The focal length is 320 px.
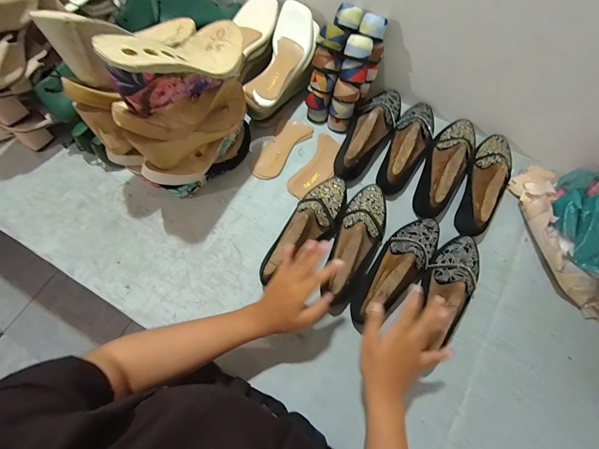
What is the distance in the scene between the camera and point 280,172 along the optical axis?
672 mm

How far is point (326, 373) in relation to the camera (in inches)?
20.80

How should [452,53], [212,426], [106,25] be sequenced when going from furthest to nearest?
[452,53]
[106,25]
[212,426]

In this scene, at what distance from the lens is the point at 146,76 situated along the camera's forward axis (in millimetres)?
364

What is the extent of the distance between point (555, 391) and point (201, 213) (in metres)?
0.694

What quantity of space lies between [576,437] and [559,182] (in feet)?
1.405

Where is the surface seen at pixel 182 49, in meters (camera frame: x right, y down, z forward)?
(-0.176, -0.262, 0.473)

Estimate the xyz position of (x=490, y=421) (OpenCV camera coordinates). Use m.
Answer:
(0.306, 0.316, 0.506)

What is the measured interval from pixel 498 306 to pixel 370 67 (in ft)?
1.690

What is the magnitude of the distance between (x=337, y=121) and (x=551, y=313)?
0.545 meters

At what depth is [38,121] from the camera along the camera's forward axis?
0.615 metres

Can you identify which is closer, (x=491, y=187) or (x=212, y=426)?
(x=212, y=426)

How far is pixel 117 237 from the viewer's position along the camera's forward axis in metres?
0.611

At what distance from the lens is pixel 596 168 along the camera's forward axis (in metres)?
0.560

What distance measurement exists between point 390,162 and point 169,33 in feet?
1.477

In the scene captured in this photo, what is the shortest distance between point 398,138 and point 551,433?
0.563 m

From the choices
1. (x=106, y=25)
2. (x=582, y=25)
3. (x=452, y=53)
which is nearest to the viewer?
(x=106, y=25)

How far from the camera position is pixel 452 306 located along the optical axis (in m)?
0.493

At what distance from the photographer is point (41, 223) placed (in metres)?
0.618

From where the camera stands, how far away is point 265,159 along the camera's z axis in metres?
0.682

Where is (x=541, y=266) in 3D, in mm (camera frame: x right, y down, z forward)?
(456, 78, 596)

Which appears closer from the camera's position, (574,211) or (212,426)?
(212,426)

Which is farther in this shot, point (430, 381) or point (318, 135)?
point (318, 135)
